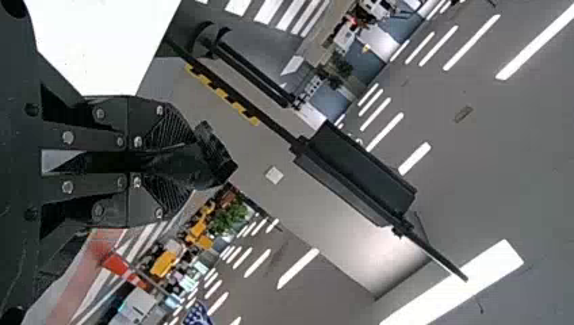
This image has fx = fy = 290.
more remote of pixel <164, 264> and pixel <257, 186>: pixel <164, 264>
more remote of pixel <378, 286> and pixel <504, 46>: pixel <504, 46>
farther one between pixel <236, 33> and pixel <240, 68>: pixel <236, 33>
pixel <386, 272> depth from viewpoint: 2.6 m
